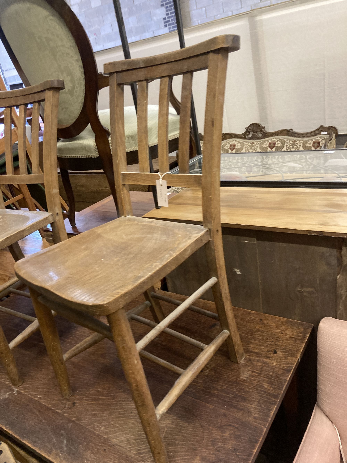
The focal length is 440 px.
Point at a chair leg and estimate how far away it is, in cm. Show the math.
Position in the image: (223, 297)
Edges: (211, 240), (237, 362)
Size in the image = sqrt((237 - 211)^2 + (362 - 240)^2) = 125 px
Real size ≈ 32.3 cm
Depth = focal length * real size / size in the image = 440 * 32.3 / 125 = 113.7 cm
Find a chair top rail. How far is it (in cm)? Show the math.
Position in the image: (176, 54)
Edges: (104, 70), (238, 40)
Size in the image = sqrt((238 - 104)^2 + (70 - 40)^2) = 137 px
Real size ≈ 33.5 cm
Depth = focal length * real size / size in the image = 440 * 33.5 / 137 = 107.6 cm
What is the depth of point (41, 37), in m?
1.555
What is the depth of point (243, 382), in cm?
117.7
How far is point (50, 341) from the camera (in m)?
1.113
